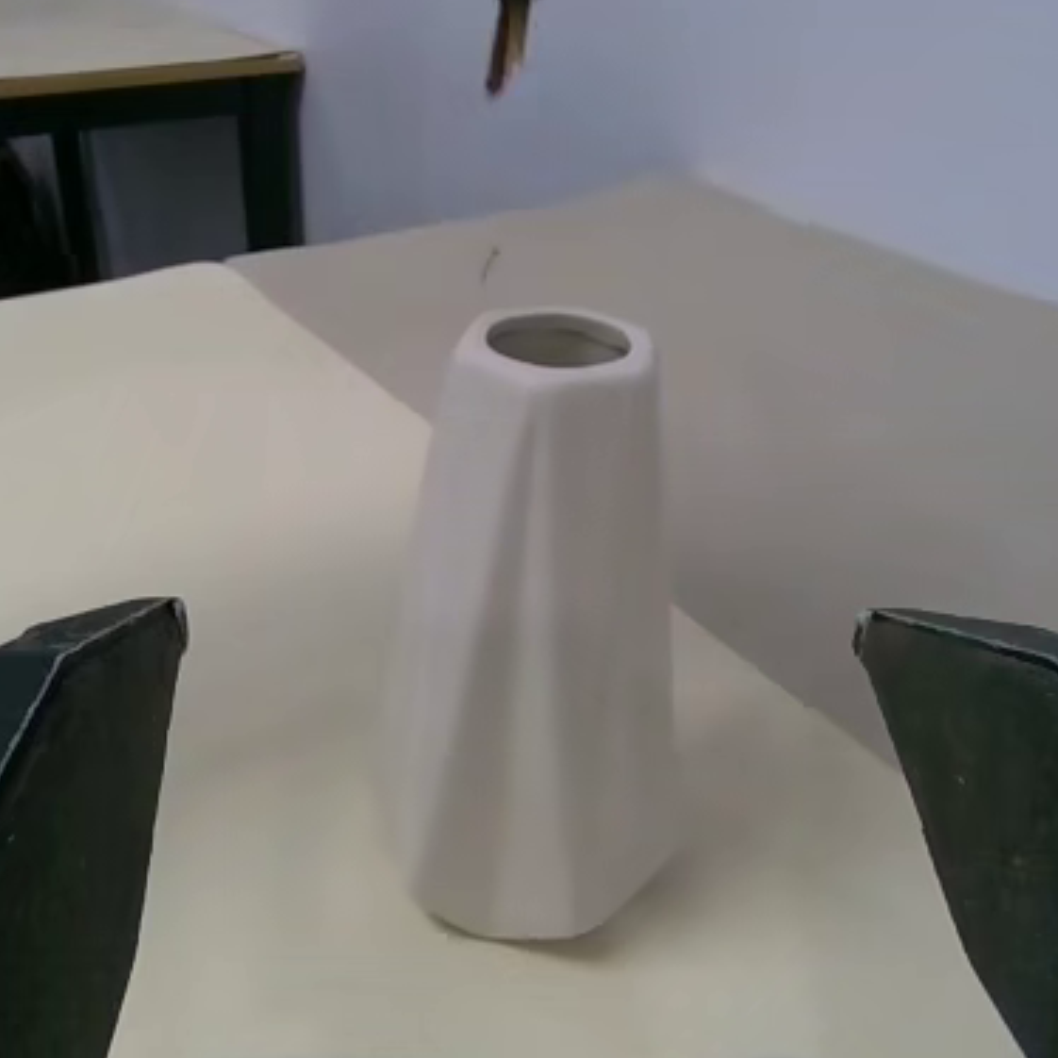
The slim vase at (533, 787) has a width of 2.5 in.
